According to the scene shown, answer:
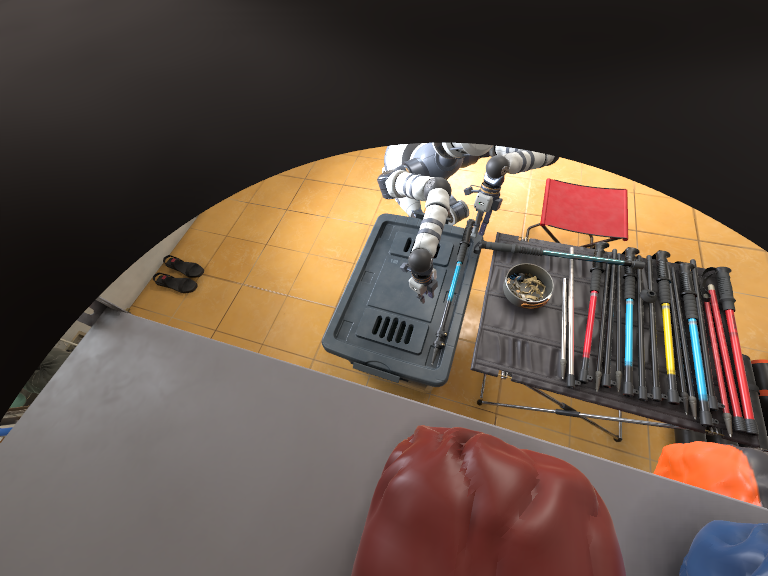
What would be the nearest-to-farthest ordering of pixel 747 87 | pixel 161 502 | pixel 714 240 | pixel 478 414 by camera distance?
pixel 747 87 → pixel 161 502 → pixel 478 414 → pixel 714 240

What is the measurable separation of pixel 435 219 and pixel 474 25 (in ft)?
3.135

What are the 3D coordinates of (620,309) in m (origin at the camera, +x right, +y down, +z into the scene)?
(0.780, 0.071, 1.076)

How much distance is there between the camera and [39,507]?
0.387m

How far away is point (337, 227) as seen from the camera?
6.801ft

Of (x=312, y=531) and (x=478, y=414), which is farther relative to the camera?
(x=478, y=414)

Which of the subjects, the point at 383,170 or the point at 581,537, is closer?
the point at 581,537

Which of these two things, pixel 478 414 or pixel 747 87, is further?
pixel 478 414

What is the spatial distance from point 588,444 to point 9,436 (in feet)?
5.557

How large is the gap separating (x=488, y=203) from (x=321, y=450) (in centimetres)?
91.1

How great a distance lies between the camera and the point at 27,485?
0.401 m

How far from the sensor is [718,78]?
1.8 cm

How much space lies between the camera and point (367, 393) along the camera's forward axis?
1.365 feet

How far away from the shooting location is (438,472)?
24.2cm

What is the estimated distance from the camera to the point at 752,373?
1351 millimetres

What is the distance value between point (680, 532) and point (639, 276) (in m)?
1.036

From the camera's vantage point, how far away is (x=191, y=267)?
1.961 m

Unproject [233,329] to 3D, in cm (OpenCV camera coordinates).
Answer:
(-82.3, 22.7, 178.3)

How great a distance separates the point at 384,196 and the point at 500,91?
1314mm

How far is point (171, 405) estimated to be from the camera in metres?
0.433

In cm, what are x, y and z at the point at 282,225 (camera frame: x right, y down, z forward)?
(-66.2, -40.8, 212.7)

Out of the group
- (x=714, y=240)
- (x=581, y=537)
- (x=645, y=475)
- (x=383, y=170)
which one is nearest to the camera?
(x=581, y=537)

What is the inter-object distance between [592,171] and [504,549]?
2453mm
